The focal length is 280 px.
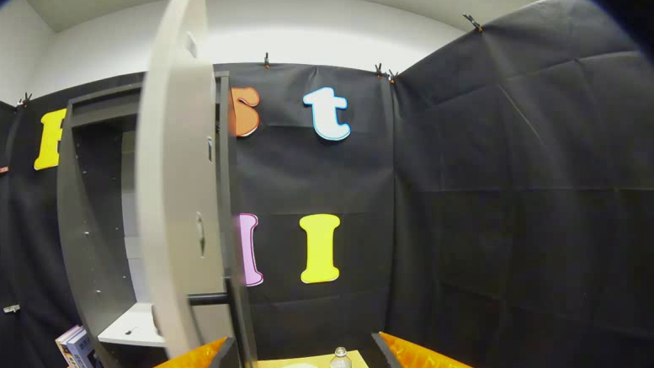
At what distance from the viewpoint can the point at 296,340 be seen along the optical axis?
0.964 m

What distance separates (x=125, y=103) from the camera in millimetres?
428

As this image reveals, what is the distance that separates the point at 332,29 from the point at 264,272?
1371 mm

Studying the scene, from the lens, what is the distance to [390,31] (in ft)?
4.341

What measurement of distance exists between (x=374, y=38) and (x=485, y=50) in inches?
29.63

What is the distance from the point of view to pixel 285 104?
3.533 feet

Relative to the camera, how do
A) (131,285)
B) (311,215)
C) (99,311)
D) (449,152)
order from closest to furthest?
(99,311) < (131,285) < (449,152) < (311,215)

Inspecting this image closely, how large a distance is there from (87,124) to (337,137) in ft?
2.936

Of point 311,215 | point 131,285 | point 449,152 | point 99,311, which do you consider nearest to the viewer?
point 99,311

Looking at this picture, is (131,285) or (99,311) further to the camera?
(131,285)

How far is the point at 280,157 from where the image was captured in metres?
1.041

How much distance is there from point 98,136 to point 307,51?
99.0 cm

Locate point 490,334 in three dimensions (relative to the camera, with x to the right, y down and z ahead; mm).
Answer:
(525, 500, 618)

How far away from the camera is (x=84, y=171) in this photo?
0.454 m

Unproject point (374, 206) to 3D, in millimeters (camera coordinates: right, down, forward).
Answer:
(199, 104, 1128)

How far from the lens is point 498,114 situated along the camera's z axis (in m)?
0.694

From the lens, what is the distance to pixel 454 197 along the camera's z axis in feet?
2.839

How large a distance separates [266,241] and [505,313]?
87.1 cm

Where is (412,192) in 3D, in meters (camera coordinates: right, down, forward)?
(0.341, 0.031, 1.062)

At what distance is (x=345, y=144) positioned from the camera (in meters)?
1.127

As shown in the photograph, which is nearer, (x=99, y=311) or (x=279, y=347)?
(x=99, y=311)

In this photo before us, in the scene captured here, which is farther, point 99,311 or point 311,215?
point 311,215

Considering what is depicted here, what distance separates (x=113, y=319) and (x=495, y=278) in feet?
3.484
